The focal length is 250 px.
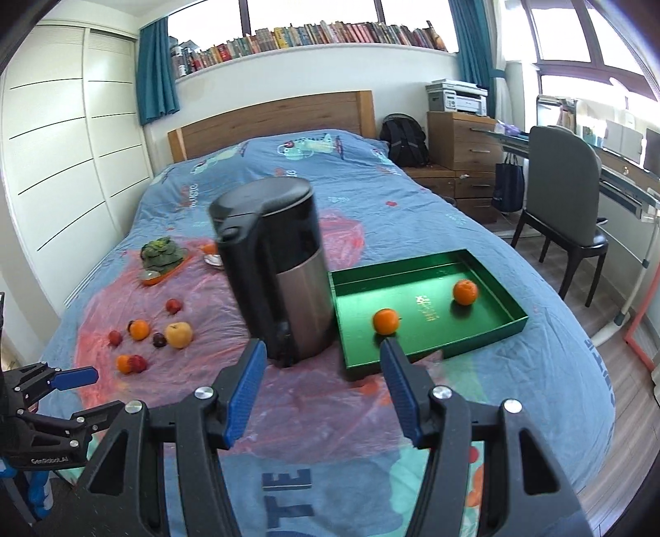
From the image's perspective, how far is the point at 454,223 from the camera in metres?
0.66

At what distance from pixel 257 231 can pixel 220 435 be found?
0.619 ft

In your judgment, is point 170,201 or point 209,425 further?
point 170,201

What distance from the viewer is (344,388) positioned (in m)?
0.30

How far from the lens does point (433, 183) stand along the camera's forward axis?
5.071ft

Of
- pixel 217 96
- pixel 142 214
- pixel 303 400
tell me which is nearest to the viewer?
pixel 303 400

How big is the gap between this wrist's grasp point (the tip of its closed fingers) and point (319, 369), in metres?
0.22

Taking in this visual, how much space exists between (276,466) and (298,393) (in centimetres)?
10.4

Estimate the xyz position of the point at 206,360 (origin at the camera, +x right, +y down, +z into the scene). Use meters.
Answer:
(-0.188, 0.134, 0.366)

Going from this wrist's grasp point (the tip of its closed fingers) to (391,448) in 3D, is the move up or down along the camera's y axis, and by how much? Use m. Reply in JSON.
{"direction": "down", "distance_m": 0.153}

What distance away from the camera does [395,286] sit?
46.3 cm

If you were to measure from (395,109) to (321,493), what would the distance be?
2.11 m

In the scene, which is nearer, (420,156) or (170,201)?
(170,201)

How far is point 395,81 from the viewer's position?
4.733 feet

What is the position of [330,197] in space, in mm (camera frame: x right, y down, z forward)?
(29, -305, 942)

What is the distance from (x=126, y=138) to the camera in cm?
125.5

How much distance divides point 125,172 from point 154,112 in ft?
1.77

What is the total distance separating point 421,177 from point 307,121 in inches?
35.18

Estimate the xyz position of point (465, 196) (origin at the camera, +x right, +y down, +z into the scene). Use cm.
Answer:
(104.4, -59.4, 157.7)

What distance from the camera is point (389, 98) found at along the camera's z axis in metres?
1.52

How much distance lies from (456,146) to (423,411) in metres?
1.84

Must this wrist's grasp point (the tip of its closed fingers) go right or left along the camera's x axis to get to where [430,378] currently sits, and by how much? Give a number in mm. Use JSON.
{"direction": "right", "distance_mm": 39}

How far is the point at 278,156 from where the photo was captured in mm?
1243

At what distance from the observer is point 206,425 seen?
0.06m

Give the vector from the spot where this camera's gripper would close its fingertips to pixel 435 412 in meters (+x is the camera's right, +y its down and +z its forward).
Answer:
(0.036, 0.008, -0.060)

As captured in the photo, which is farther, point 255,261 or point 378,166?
point 378,166

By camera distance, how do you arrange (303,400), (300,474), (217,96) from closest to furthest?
(300,474) < (303,400) < (217,96)
